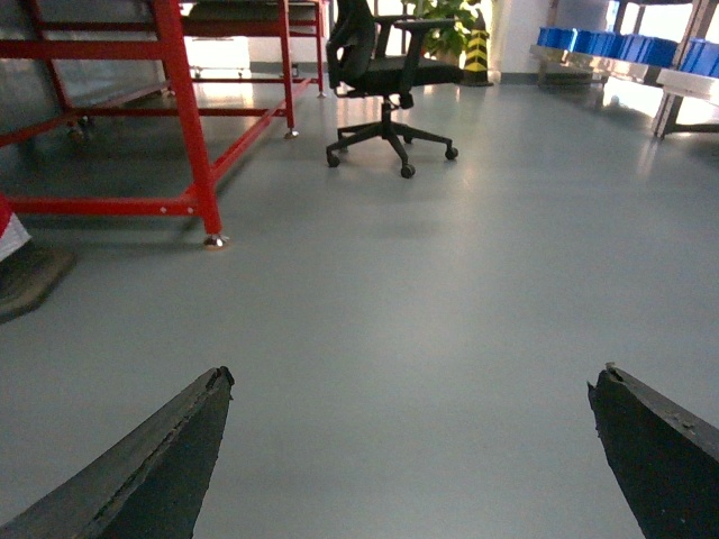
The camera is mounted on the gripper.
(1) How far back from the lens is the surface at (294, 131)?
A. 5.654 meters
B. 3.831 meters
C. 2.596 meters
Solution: C. 2.596 meters
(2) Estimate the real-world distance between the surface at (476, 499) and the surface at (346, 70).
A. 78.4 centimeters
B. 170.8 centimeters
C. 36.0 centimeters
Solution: B. 170.8 centimeters
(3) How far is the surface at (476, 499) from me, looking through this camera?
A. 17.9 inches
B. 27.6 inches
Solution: B. 27.6 inches
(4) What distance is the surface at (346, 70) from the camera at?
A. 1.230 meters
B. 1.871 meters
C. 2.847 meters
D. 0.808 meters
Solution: B. 1.871 meters
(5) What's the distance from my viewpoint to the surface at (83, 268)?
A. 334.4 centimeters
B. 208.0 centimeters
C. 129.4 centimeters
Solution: C. 129.4 centimeters
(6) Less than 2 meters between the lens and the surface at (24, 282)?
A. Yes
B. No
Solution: A. Yes
